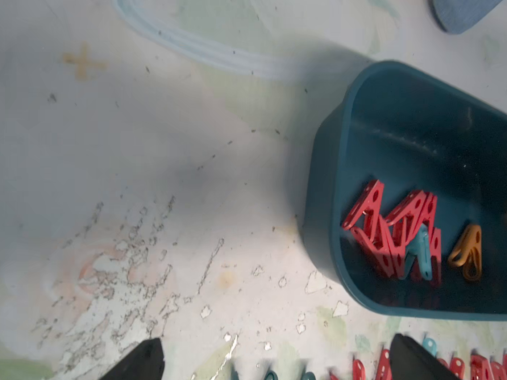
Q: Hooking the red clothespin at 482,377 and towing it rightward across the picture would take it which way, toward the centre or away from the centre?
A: away from the centre
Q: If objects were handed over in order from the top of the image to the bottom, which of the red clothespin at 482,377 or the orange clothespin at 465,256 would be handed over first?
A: the orange clothespin
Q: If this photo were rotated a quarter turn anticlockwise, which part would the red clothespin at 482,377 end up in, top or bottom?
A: top
